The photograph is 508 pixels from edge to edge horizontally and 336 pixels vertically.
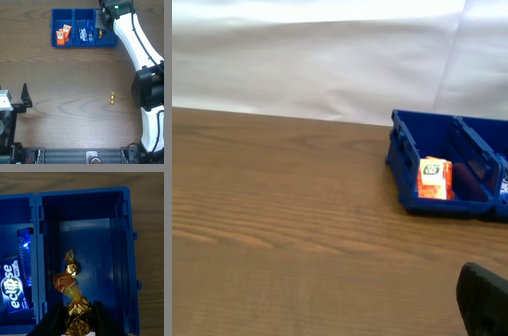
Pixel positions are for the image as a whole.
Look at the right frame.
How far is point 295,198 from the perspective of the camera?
0.39 metres

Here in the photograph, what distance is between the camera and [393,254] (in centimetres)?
33.2

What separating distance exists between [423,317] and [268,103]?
0.45 meters

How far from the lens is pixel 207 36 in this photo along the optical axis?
1.684 feet

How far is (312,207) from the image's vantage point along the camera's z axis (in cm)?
38.0

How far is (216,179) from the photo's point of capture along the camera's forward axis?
0.40 meters

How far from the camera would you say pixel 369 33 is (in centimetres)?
51.8

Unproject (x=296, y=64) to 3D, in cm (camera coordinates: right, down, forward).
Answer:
(-8.0, -18.7, 54.3)

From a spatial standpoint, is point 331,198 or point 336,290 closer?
point 336,290

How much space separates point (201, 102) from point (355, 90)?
0.30m

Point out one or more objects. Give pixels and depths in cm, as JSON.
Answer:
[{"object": "orange box", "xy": [435, 177], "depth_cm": 39.3}, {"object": "tray", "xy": [405, 177], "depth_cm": 39.8}]

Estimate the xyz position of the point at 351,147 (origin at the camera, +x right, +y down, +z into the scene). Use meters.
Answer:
(0.019, -0.037, 0.534)

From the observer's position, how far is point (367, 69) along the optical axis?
0.55 m

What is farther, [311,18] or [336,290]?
[311,18]

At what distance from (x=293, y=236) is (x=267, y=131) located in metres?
0.27

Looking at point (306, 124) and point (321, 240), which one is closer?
point (321, 240)

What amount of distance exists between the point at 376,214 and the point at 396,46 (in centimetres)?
30.7

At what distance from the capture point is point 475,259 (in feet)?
1.12
